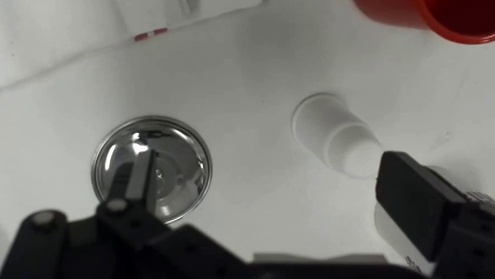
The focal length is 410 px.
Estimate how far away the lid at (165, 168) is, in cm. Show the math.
Actual span ≈ 9.2 cm
Edges: (98, 146), (209, 183)
Apparent span = √((209 − 98)² + (183 − 146)²) = 117 px
Distance from the camera = focal length × actual span / apparent span = 410 × 9.2 / 117 = 32.2 cm
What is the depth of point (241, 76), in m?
0.307
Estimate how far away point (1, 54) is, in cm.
26.7
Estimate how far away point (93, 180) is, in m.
0.316
